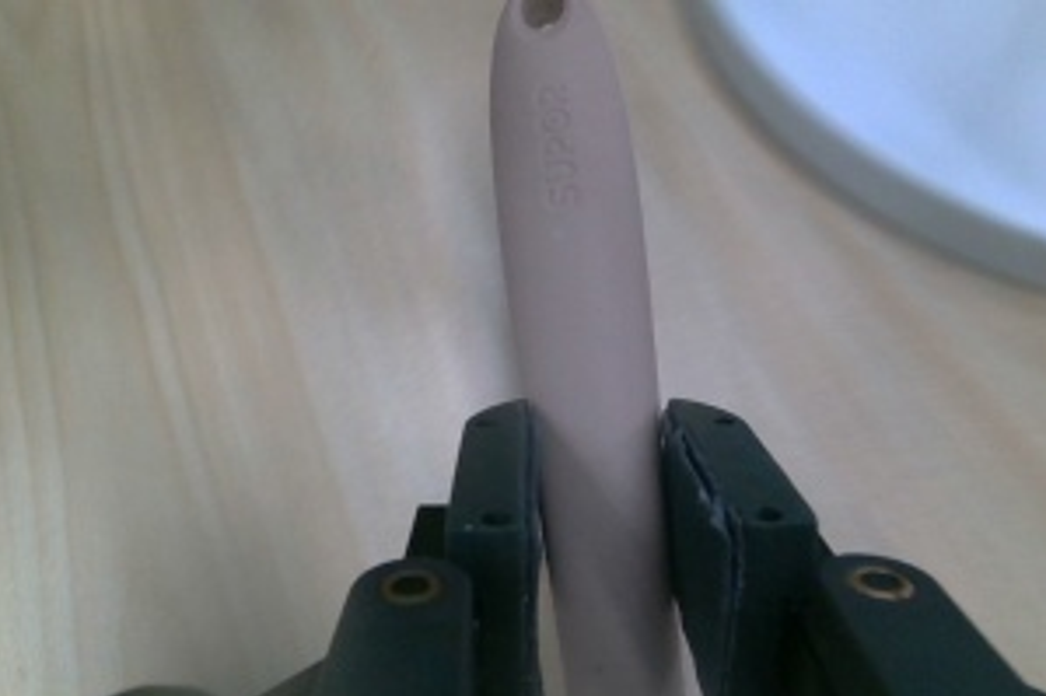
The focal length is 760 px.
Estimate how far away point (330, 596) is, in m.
0.126
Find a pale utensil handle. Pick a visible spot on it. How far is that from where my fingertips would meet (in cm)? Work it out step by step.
Where the fingertips would meet: pixel (590, 476), depth ≈ 11.2 cm
Pale utensil handle: pixel (585, 316), depth ≈ 9.5 cm
Forward = object depth − fingertip depth = 9.5 − 11.2 = -1.7 cm
Right of the fingertips ≈ -0.2 cm
Down from the fingertips ≈ -2.1 cm
Total distance = √(forward² + right² + down²) = √((-1.7)² + (-0.2)² + (-2.1)²) = 2.7 cm
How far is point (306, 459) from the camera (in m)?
0.137
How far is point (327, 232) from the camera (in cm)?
15.7
